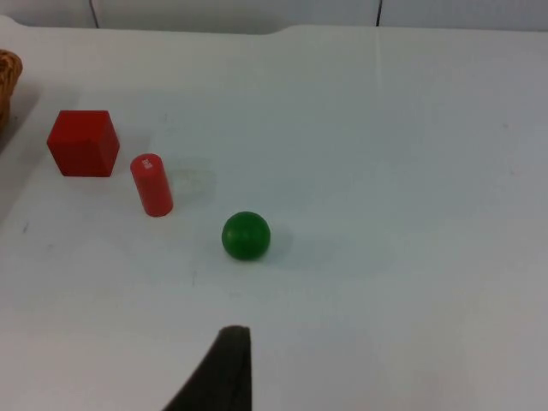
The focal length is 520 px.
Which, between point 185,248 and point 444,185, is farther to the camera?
point 444,185

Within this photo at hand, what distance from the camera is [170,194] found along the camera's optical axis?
50.9 centimetres

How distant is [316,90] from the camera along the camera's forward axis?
2.109 feet

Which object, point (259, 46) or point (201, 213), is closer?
point (201, 213)

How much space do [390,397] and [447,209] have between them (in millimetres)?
205

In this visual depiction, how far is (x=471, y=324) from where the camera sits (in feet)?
1.413

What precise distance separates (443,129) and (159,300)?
364 millimetres

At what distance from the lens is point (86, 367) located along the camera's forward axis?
0.412m

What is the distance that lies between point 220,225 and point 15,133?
277 mm

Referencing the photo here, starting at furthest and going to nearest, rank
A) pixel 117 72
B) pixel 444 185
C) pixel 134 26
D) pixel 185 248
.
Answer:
pixel 134 26
pixel 117 72
pixel 444 185
pixel 185 248

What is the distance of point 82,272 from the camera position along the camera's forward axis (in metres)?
0.471

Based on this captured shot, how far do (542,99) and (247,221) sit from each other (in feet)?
1.328

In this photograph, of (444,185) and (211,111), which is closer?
(444,185)

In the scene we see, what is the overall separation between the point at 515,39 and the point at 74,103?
1.902 ft

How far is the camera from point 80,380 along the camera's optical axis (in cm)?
40.5

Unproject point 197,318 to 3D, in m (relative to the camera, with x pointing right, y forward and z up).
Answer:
(-0.063, 0.438, -0.083)

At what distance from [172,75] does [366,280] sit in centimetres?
37.8

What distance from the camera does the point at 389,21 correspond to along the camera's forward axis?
0.740 m

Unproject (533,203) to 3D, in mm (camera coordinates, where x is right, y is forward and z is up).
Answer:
(256, 517, 17)

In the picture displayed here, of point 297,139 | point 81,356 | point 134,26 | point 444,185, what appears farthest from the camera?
point 134,26

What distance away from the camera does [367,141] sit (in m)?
0.580

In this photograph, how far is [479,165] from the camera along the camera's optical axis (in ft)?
1.811

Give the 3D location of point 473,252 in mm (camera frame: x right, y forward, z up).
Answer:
(183, 479, -29)
